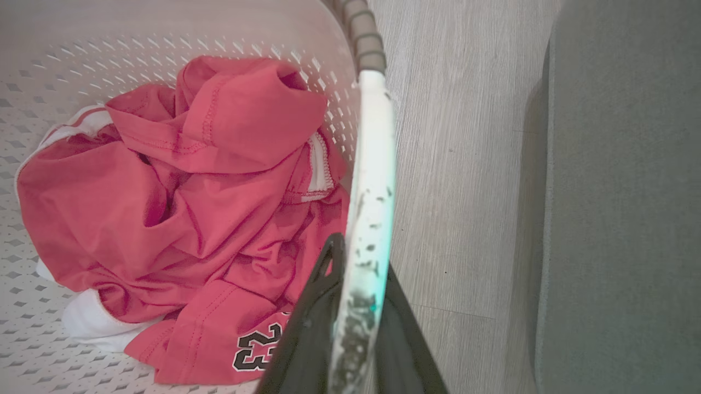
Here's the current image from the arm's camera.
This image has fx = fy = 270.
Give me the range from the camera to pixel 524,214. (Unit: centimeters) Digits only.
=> 44.8
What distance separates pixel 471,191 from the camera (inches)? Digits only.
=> 18.3
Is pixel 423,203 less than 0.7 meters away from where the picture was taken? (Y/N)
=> Y
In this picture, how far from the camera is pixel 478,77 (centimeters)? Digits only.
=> 51.0
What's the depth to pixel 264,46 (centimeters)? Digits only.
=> 15.6
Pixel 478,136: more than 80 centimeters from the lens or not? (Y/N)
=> N
